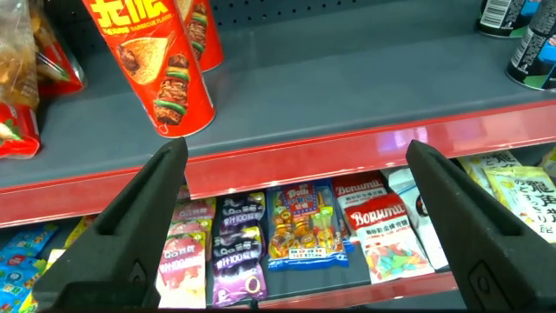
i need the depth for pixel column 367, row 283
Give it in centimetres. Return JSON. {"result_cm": 54.2}
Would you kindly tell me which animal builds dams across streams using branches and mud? The beaver.
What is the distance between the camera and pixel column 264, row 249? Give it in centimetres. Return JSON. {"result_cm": 58.9}
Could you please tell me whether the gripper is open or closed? It is open.
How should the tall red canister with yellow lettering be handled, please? Grip its sides gently, without crushing.
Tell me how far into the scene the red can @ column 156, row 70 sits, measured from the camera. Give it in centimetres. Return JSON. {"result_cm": 22.5}
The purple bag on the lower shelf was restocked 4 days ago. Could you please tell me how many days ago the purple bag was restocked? The purple bag was restocked 4 days ago.
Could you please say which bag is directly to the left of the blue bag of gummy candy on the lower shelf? The purple Hi-Chew bag.
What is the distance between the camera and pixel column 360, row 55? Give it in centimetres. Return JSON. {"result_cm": 35.0}
